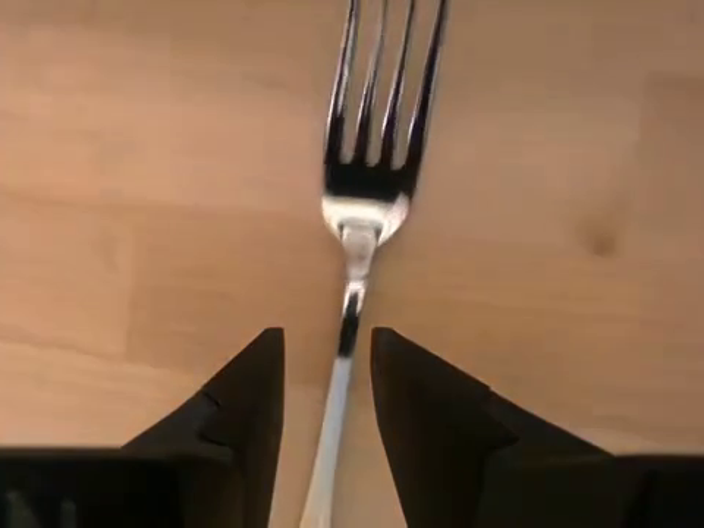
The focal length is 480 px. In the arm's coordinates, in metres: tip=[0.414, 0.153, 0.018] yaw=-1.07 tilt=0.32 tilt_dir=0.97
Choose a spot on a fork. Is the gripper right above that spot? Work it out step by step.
Fork: at (367, 188)
Where the gripper would land: (337, 329)
Gap right in the picture ≈ 0.008 m
Gap up in the picture ≈ 0.037 m
Picture right, in the arm's axes = (cos(yaw), sin(yaw)) = (cos(-1.07), sin(-1.07)) = (0.480, -0.877)
Picture up, in the arm's axes = (-sin(yaw), cos(yaw)) = (0.877, 0.480)
Move = gap right × picture right + gap up × picture up = 0.008 × (0.480, -0.877) + 0.037 × (0.877, 0.480) = (0.036, 0.011) m
New position = tip + move = (0.414, 0.153) + (0.036, 0.011) = (0.450, 0.164) m
Distance to move = √(0.036² + 0.011²) = 0.038 m
Lined up (within 0.02 m)? 0.038 ≥ 0.02, so no
